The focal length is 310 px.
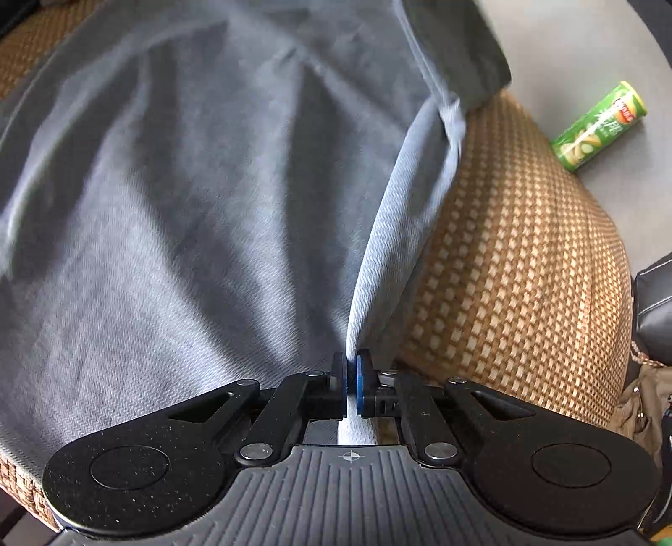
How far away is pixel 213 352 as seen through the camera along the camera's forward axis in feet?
0.52

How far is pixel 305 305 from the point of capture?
0.18 meters

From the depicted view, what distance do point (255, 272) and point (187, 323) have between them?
50 mm

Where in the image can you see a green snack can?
[599, 126]

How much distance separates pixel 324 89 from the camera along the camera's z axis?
0.698 feet

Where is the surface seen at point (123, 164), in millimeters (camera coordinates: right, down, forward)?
(-148, -80, 162)

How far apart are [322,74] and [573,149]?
1.417 ft

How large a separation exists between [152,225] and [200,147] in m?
0.06

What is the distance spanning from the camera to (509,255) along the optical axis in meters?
0.27

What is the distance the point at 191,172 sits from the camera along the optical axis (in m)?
0.18

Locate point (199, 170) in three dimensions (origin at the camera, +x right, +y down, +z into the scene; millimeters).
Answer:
(-93, -73, 179)

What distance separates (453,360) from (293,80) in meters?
0.25

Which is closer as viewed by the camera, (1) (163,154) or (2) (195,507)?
(2) (195,507)

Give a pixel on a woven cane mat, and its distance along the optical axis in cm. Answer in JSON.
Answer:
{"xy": [517, 260], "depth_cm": 27.2}

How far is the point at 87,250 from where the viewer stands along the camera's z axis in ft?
0.48

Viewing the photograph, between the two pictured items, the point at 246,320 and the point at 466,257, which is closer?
the point at 246,320

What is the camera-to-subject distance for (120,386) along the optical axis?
0.14 meters

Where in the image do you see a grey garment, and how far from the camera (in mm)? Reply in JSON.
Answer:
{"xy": [189, 201], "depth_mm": 174}

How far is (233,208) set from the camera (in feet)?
0.59

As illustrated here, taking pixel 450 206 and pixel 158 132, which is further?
pixel 450 206
